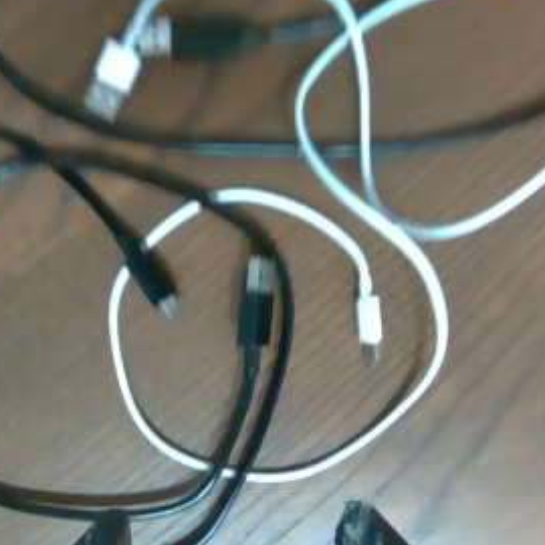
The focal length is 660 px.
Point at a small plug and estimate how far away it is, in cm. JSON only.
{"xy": [120, 59], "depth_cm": 25.1}
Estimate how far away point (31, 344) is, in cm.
26.0
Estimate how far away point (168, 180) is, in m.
0.257
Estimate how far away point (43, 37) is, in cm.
25.6
